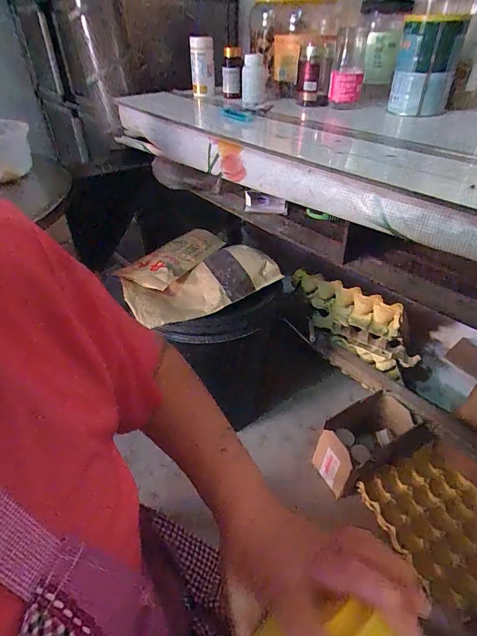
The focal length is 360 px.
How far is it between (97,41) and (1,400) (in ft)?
2.866

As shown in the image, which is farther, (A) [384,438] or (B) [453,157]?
(A) [384,438]

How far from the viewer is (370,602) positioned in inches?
7.91

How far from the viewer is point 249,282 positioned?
2.487 feet

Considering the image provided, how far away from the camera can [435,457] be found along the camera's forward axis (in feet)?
2.732

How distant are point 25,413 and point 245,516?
0.180 m

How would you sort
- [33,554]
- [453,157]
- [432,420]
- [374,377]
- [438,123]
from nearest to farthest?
[33,554] < [453,157] < [438,123] < [432,420] < [374,377]

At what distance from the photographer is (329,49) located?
632 mm

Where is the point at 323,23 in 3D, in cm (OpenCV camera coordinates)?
(17.7, -61.3, 74.0)

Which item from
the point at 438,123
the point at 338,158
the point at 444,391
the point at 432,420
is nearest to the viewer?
the point at 338,158

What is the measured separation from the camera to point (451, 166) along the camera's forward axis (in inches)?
18.46

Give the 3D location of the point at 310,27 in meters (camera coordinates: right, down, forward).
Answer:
(0.168, -0.674, 0.826)

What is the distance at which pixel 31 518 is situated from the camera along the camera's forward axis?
0.552 ft

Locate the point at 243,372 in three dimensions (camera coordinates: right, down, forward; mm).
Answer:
(11, 135, 877)

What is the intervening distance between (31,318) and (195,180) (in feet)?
2.043

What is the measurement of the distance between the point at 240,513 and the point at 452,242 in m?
0.331

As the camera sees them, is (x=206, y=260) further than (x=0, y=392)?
Yes

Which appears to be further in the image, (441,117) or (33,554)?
(441,117)

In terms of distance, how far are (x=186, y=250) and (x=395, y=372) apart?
593 mm

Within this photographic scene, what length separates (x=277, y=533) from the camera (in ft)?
0.856

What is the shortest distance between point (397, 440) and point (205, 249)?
64.3 centimetres

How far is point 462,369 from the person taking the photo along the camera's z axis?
3.084 feet

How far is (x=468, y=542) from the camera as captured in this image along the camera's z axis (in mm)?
749
